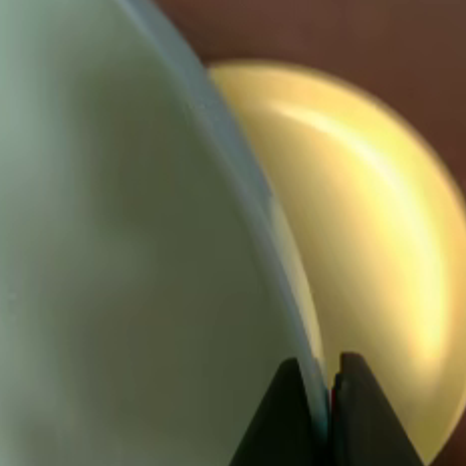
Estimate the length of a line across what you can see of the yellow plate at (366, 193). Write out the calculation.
True size ≈ 15.9 cm
Opposite edges: (312, 70), (449, 434)
Size in pixels = sqrt((449 - 312)^2 + (434 - 70)^2) = 389 px
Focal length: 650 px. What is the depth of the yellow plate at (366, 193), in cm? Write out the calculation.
Depth = focal length * true size / size in pixels = 650 * 15.9 / 389 = 26.6 cm
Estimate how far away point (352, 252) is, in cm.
27.7
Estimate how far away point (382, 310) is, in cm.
27.4
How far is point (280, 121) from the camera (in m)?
0.283
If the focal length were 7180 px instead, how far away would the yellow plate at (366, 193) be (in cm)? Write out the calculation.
Depth = focal length * true size / size in pixels = 7180 * 15.9 / 389 = 293.5 cm
